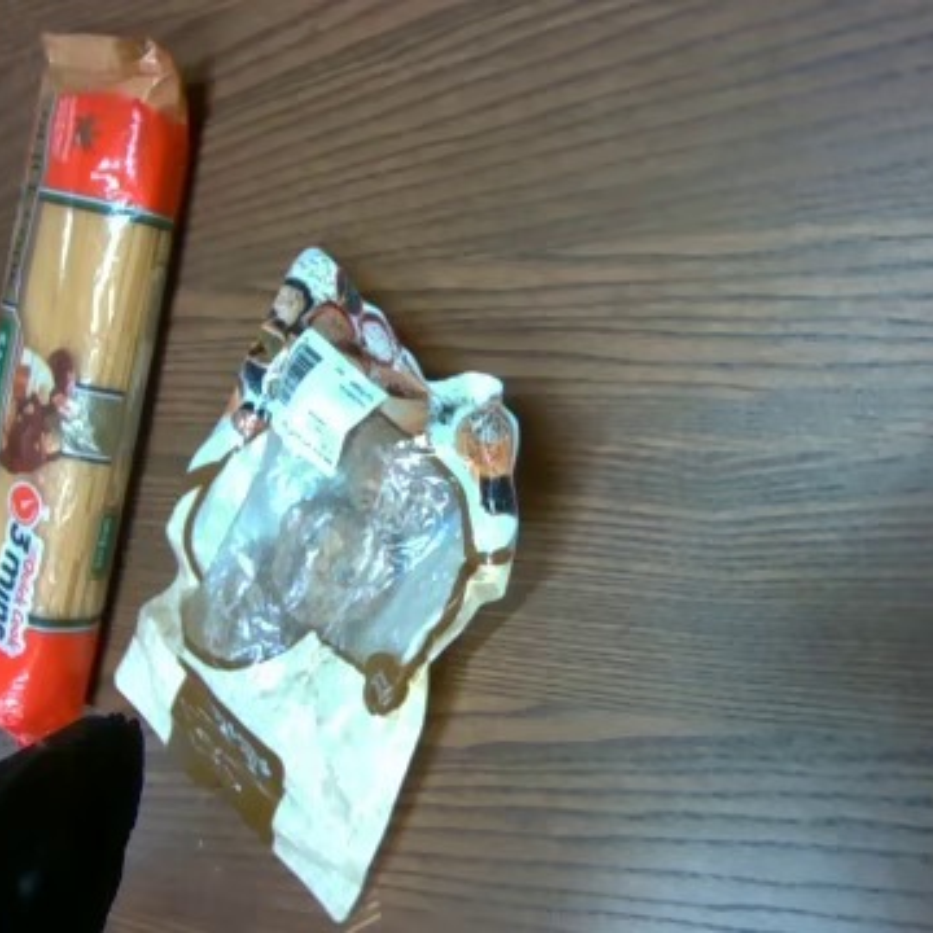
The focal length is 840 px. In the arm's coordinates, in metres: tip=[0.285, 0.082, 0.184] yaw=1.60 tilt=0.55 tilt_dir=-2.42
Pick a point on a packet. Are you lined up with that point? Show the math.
Packet: pixel (343, 527)
Where the gripper would land: (758, 564)
Offset right in the picture ≈ -0.142 m
Offset up in the picture ≈ 0.009 m
Picture right, in the arm's axes = (cos(yaw), sin(yaw)) = (cos(1.60), sin(1.60)) = (-0.029, 1.000)
Picture up, in the arm's axes = (-sin(yaw), cos(yaw)) = (-1.000, -0.029)
Move = offset right × picture right + offset up × picture up = -0.142 × (-0.029, 1.000) + 0.009 × (-1.000, -0.029) = (-0.005, -0.142) m
New position = tip + move = (0.285, 0.082) + (-0.005, -0.142) = (0.280, -0.060) m
Distance to move = √((-0.005)² + (-0.142)²) = 0.142 m
Lined up (within 0.02 m)? 0.142 ≥ 0.02, so no
